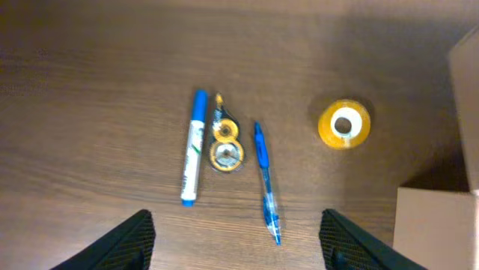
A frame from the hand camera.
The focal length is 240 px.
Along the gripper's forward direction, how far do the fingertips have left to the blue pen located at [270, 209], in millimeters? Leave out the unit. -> 146
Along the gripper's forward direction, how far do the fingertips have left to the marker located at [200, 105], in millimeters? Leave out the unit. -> 216
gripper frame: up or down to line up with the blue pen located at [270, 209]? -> down
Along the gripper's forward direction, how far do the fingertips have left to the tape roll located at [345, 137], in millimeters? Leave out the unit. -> 181
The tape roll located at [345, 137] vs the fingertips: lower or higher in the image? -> higher
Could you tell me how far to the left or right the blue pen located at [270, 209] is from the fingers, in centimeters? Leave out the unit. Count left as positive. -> -3.6
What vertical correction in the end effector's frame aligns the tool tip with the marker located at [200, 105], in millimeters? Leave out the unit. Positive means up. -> -27
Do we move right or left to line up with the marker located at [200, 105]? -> left
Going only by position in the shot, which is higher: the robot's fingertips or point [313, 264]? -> the robot's fingertips
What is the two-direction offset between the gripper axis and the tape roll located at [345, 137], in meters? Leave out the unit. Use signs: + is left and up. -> -0.123, -0.054
